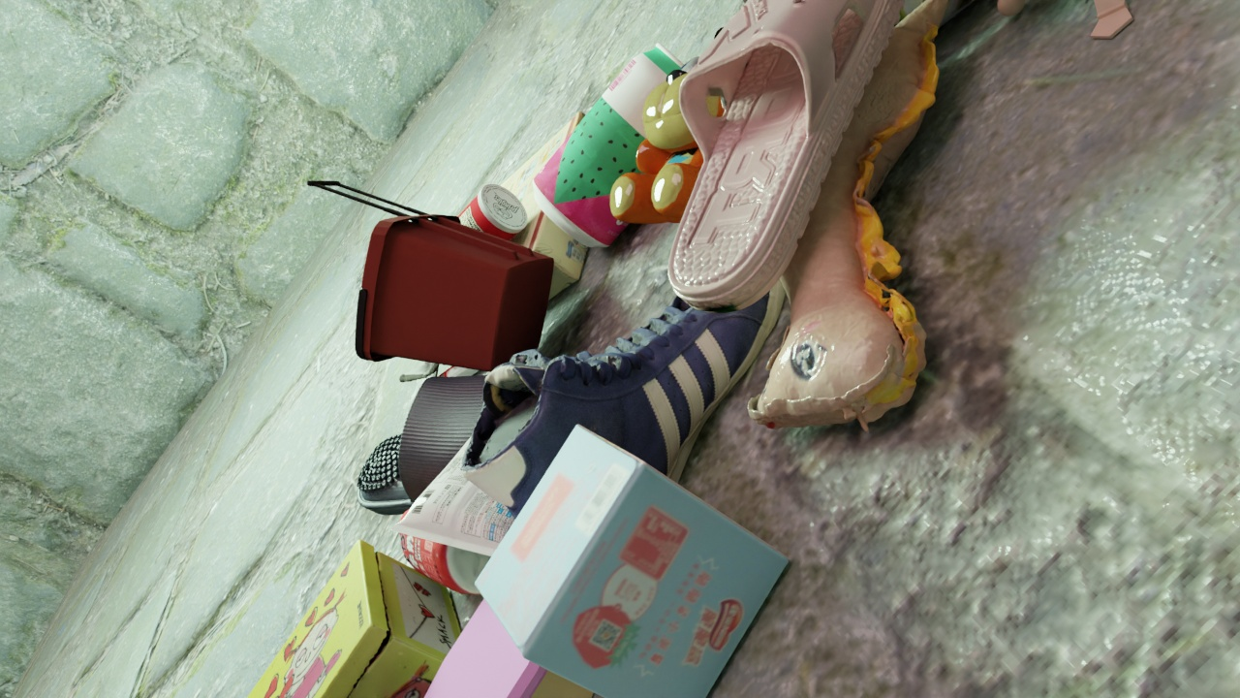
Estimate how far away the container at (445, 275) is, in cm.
74.7
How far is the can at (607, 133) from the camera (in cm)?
76.1
